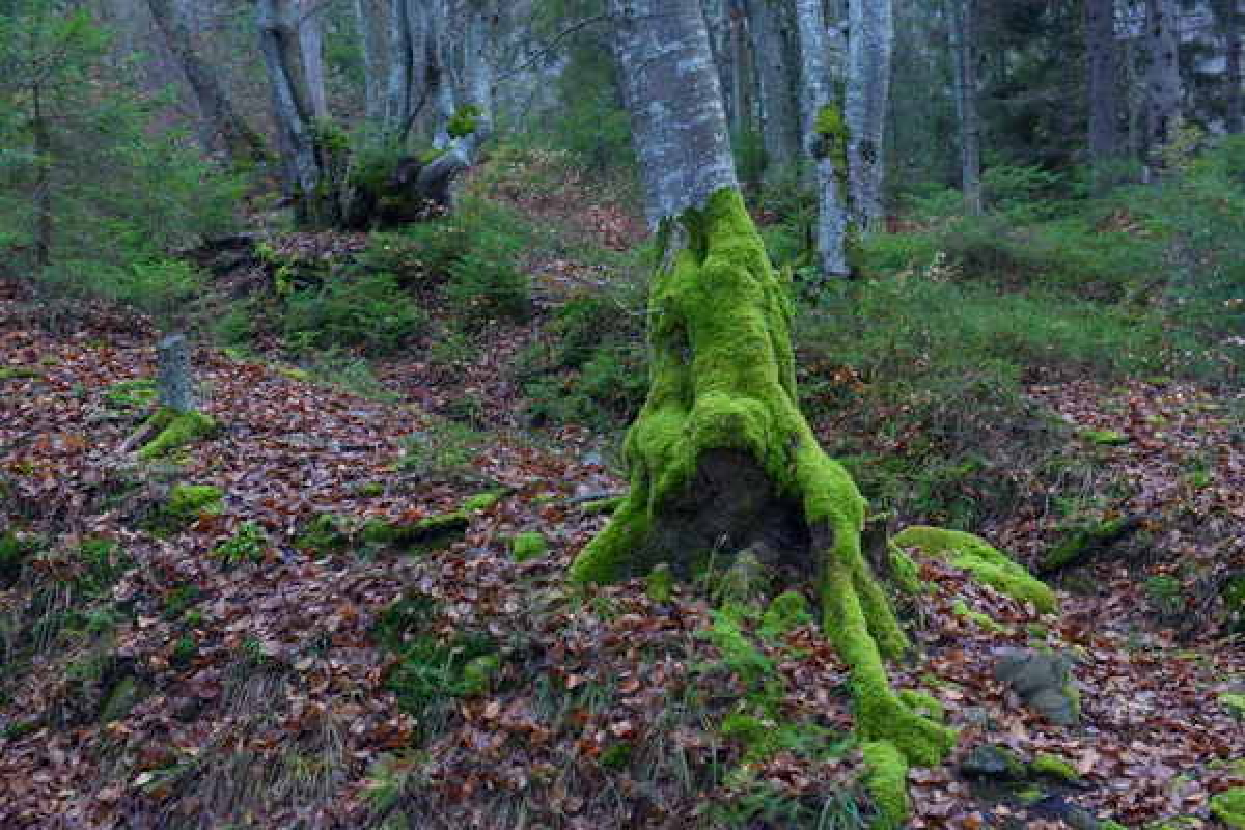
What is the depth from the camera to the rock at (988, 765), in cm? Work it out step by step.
Edge pixels: (958, 762), (1026, 772)
Physical size parallel to the image plane ≈ 30.5 cm
Size in pixels = √((1026 - 958)² + (772 - 762)²) = 69 px
Focal length ≈ 970 px
Distance = focal length × physical size / size in pixels = 970 × 30.5 / 69 = 428.8 cm
